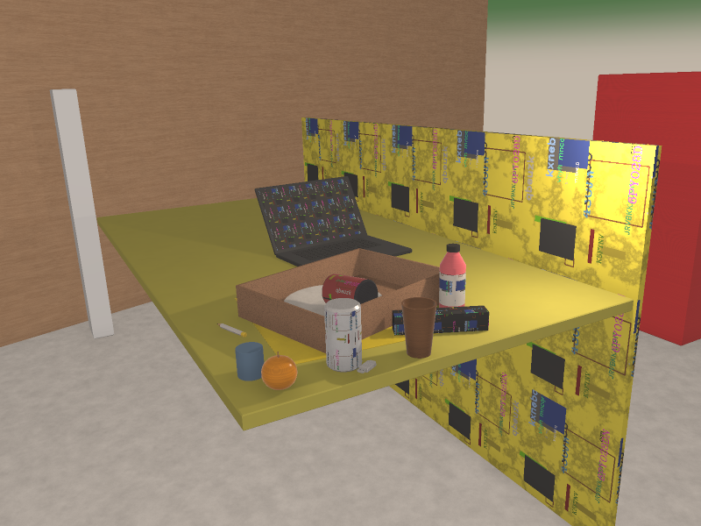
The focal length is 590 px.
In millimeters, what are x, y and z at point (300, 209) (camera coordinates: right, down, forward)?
(-158, -169, 1890)

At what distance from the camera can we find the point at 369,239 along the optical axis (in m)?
1.931

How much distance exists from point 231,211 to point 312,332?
1432mm

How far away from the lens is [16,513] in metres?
1.797

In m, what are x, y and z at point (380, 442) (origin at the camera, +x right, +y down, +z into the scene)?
(0.107, 0.636, 2.099)

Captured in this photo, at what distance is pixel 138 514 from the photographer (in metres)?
1.778

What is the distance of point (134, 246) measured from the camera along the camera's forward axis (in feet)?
6.482

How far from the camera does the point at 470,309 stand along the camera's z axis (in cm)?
123.8

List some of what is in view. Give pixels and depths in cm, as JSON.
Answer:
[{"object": "cup", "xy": [419, 325], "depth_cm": 109.4}, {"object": "bottle", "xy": [452, 278], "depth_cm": 131.2}, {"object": "can", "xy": [349, 288], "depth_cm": 126.3}, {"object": "laptop", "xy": [317, 221], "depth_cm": 190.9}]

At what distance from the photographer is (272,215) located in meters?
1.832

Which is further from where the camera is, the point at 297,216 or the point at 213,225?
the point at 213,225

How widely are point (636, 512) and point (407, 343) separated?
1105 mm

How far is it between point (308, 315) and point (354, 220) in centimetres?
86.4

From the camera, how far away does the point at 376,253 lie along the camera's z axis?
60.93 inches

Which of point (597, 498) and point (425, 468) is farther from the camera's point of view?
point (425, 468)

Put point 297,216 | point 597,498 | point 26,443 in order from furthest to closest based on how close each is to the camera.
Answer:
point 26,443, point 297,216, point 597,498

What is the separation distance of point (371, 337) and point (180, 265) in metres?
0.784

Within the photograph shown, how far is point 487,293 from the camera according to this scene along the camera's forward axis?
1.451 metres
